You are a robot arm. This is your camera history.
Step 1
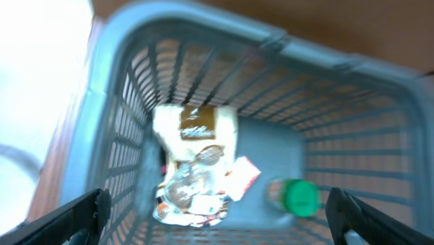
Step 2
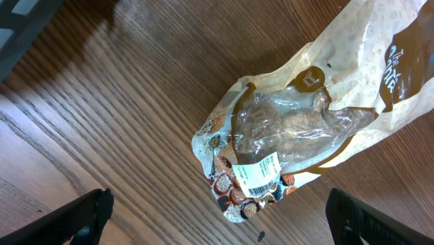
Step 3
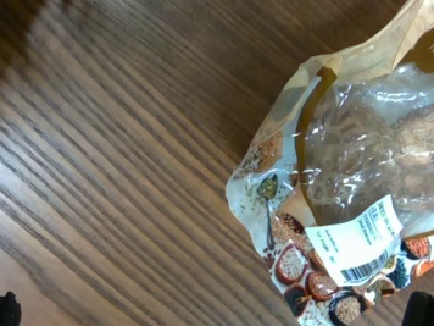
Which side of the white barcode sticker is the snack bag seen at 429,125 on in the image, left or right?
right
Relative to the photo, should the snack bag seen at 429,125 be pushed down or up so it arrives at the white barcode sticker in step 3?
down
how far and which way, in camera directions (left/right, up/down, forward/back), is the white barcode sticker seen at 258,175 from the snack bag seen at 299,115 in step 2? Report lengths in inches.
left: 1.1, down: 1.9 and forward: 0.6
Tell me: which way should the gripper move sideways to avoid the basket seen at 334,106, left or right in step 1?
left
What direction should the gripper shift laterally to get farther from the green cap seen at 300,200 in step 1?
left
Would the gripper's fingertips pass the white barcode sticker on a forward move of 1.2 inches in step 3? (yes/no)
no
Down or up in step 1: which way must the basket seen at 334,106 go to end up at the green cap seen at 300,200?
down
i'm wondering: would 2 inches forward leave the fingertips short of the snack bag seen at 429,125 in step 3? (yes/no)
yes
